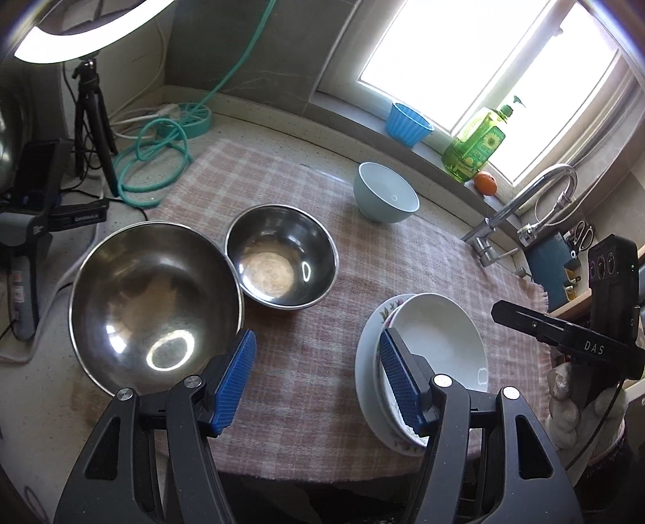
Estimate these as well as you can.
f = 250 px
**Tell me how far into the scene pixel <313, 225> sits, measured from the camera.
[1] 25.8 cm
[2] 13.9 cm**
[1]

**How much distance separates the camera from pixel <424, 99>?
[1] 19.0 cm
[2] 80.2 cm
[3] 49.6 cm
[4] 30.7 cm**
[3]

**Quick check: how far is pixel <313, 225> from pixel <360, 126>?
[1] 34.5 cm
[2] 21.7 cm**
[1]

